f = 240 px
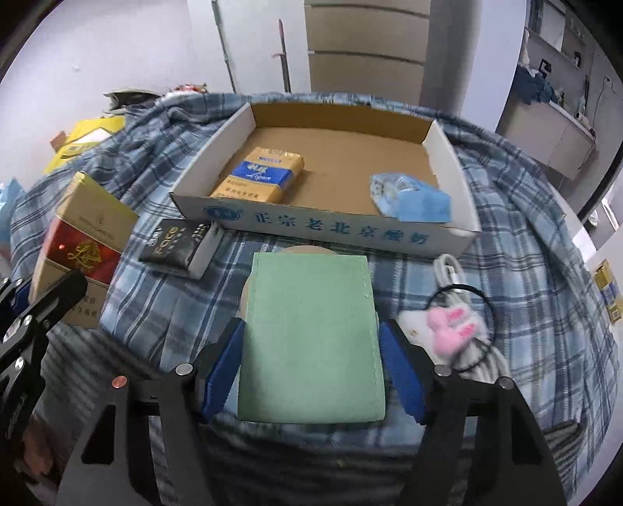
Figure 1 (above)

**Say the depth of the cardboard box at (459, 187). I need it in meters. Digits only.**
0.172

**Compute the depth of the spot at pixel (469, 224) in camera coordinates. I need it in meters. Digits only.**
0.149

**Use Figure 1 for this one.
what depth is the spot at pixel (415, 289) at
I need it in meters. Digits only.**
0.162

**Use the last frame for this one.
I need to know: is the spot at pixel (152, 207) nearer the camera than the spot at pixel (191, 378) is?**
no

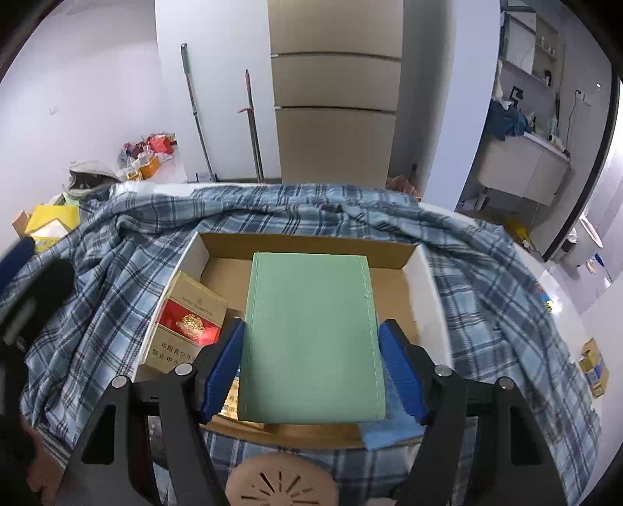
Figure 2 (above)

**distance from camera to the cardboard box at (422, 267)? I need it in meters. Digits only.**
0.215

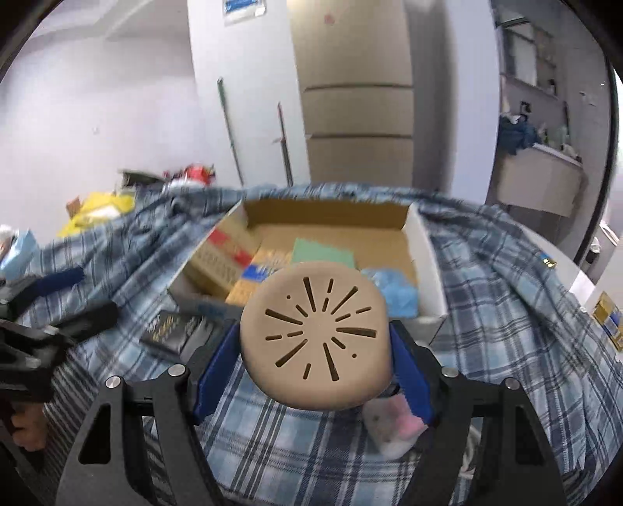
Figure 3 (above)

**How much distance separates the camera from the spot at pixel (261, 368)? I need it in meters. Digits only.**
0.096

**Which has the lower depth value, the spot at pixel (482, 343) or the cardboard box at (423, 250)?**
spot at pixel (482, 343)

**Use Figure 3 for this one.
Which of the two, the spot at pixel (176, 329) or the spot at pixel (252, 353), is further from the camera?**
spot at pixel (176, 329)

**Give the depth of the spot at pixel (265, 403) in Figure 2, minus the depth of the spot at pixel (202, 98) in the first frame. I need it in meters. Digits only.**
-0.211

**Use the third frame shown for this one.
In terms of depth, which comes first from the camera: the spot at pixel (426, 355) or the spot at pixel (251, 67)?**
spot at pixel (426, 355)

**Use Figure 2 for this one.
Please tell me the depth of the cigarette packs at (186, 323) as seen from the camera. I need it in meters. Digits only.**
0.170

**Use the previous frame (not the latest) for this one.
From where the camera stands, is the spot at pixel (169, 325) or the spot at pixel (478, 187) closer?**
spot at pixel (169, 325)

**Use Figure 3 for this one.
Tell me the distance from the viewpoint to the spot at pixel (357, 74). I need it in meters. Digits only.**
0.806

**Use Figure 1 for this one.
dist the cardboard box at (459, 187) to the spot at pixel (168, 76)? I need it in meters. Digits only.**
3.453

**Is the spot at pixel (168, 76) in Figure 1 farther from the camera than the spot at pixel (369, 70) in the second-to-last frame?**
yes

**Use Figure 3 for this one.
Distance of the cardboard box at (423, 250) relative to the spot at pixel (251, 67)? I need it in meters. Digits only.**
1.730

